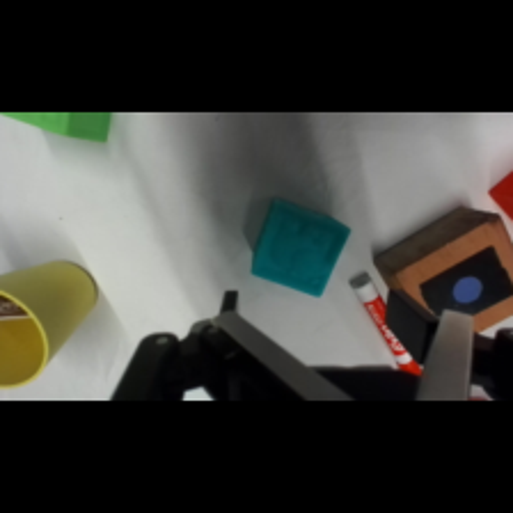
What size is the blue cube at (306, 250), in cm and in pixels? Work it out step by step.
Actual size ≈ 6.0 cm
Endpoints: (259, 233), (336, 262)
Apparent size = √((336 − 259)² + (262 − 233)²) = 82 px
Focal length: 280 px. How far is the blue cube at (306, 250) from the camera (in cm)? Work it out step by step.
Depth = focal length × actual size ÷ apparent size = 280 × 6.0 ÷ 82 = 20.5 cm
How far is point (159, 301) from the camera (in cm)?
26.6
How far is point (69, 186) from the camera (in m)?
0.236
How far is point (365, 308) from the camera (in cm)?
26.6
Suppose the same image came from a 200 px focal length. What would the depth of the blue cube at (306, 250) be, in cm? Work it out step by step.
Depth = focal length × actual size ÷ apparent size = 200 × 6.0 ÷ 82 = 14.6 cm
